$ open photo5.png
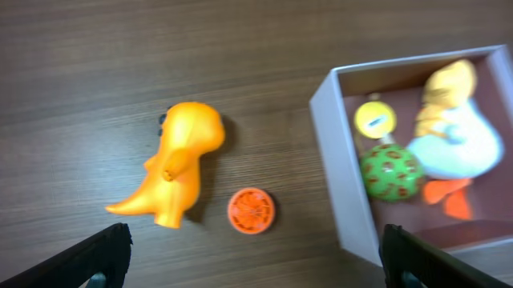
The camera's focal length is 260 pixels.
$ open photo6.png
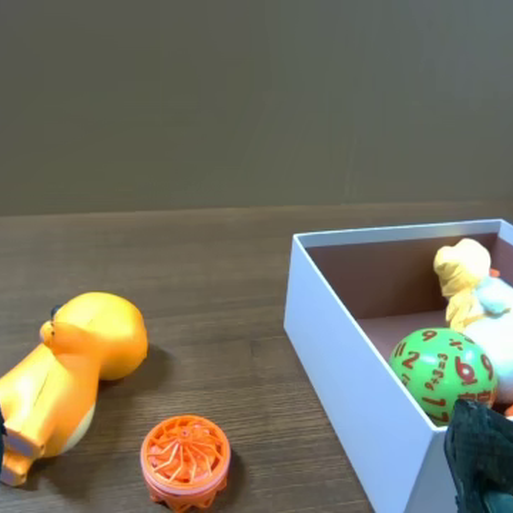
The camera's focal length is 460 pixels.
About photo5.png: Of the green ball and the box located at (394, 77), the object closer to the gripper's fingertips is the green ball.
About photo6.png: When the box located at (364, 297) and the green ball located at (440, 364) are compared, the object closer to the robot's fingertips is the green ball.
